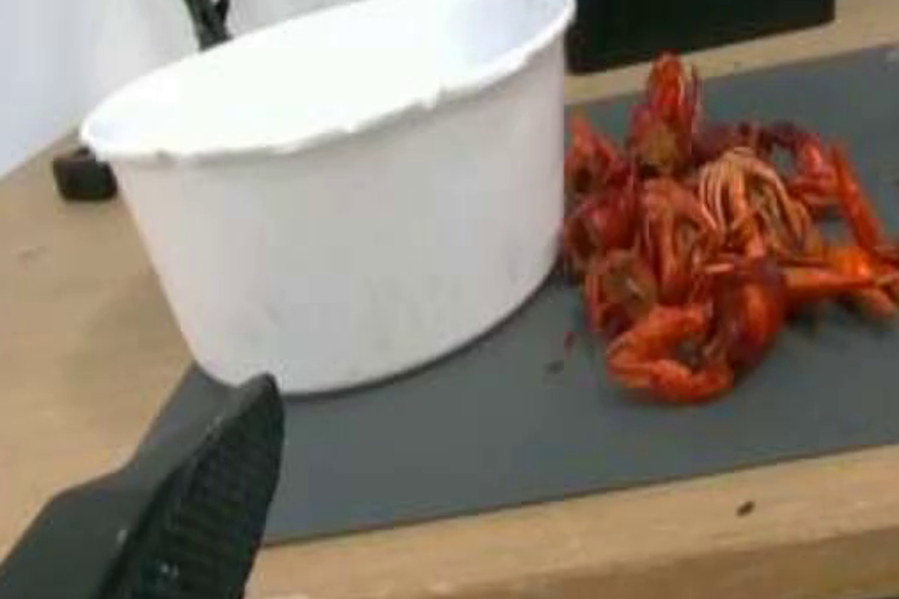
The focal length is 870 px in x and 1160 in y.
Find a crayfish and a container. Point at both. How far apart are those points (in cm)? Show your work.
Crayfish: at (649, 247), depth: about 37.6 cm
Container: at (343, 188), depth: about 32.1 cm
Offset in the image plane: about 12.0 cm
Depth offset = 37.6 - 32.1 = 5.5 cm
Total distance = sqrt(offset in the image plane^2 + depth offset^2) = sqrt(12.0^2 + 5.5^2) = 13.2 cm
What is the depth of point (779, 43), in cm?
69.3
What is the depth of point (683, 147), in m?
0.466
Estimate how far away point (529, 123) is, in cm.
36.1
